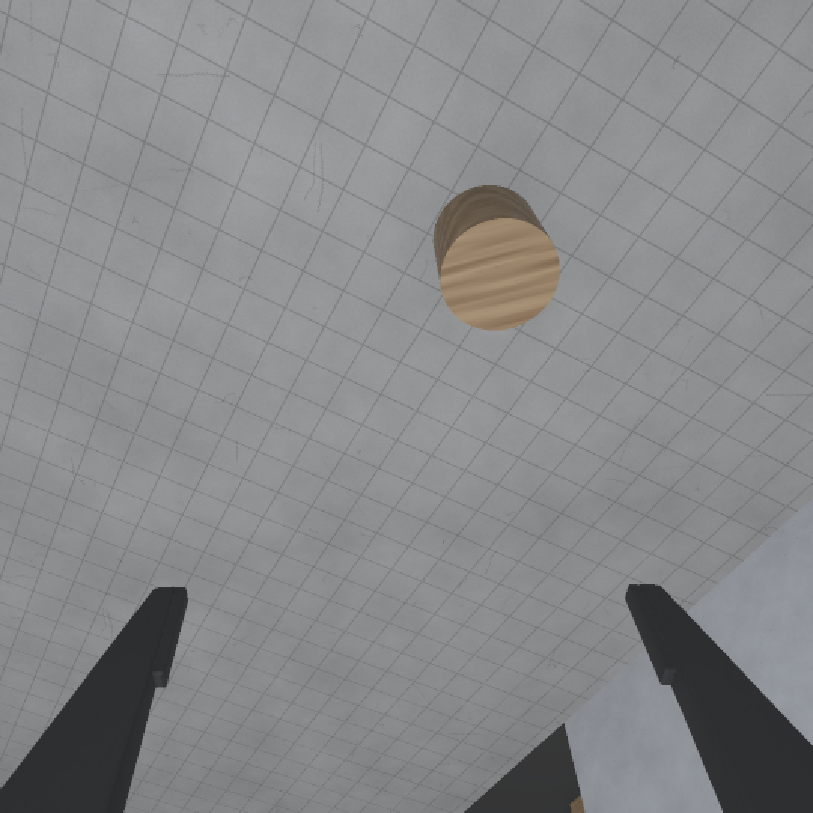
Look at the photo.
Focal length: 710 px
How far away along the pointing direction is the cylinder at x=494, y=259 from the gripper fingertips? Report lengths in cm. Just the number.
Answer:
14.8
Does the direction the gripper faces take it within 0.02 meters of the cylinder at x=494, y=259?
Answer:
no
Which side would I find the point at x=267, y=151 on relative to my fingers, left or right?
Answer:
left
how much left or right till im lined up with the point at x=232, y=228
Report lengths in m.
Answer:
left by 0.063
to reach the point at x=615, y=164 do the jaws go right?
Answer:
yes
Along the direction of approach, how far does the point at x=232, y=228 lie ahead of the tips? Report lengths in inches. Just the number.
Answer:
7.8
